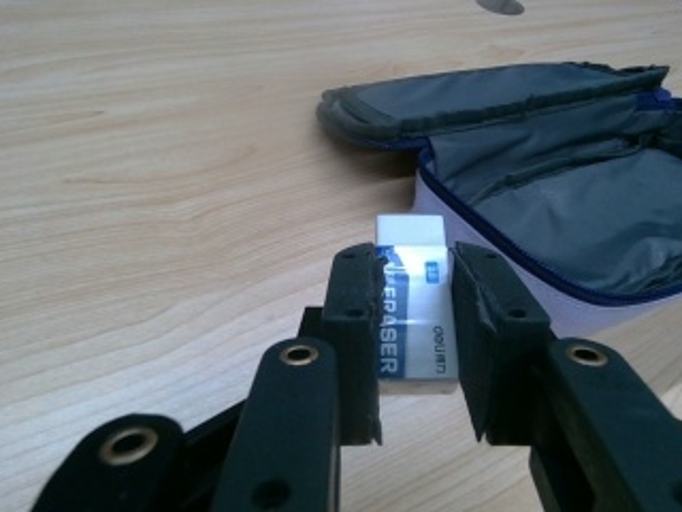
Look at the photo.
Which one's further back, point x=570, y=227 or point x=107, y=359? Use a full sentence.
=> Between point x=107, y=359 and point x=570, y=227, the one that lies farther from the camera is point x=570, y=227.
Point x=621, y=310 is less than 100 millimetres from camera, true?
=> no
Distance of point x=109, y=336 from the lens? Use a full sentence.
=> In this image, the depth of point x=109, y=336 is roughly 189 millimetres.
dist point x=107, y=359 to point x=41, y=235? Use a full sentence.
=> Point x=41, y=235 lies at a distance from point x=107, y=359 of about 77 millimetres.
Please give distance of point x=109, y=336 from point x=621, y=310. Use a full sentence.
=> The Euclidean distance from point x=109, y=336 to point x=621, y=310 measures 194 millimetres.
